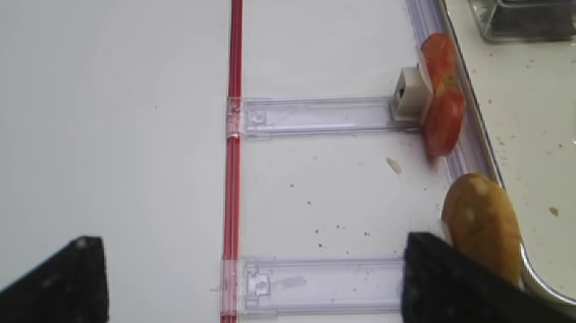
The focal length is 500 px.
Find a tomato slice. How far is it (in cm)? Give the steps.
Pixel: (441, 126)
Edge pixels: (436, 156), (449, 90)
Size in the image = sqrt((449 - 436)^2 + (156 - 90)^2) = 67 px
True size: about 4.7 cm
Distance = focal length * true size / size in the image = 500 * 4.7 / 67 = 35.1 cm
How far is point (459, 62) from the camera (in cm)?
37.7
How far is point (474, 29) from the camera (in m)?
0.446
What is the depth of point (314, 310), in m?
0.322
